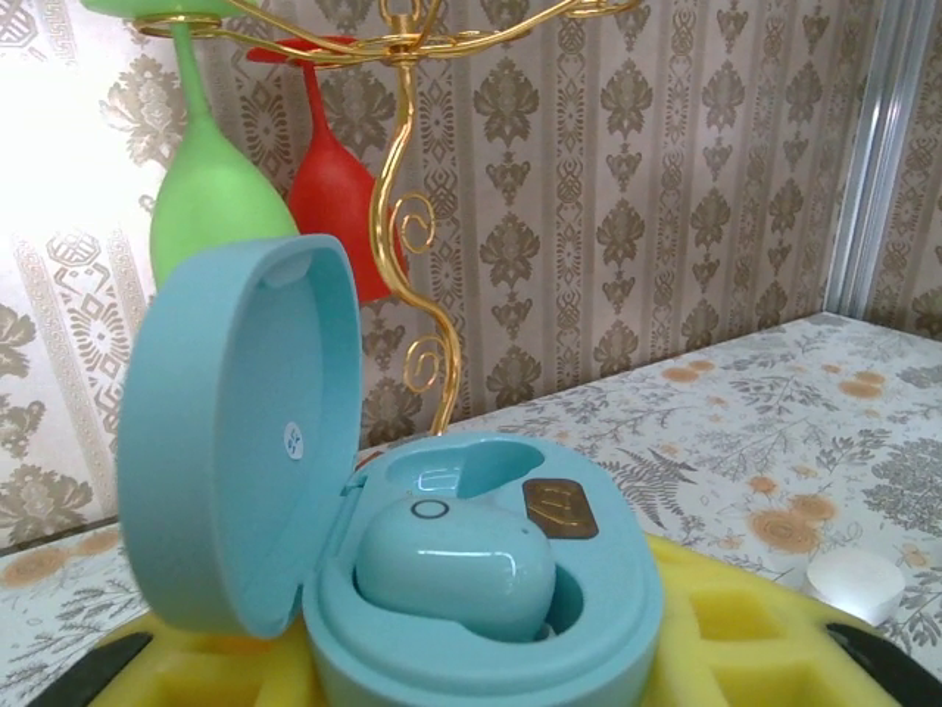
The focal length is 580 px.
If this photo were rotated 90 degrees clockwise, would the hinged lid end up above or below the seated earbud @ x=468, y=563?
above
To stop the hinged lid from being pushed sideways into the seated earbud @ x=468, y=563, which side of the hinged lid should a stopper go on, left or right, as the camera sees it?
right
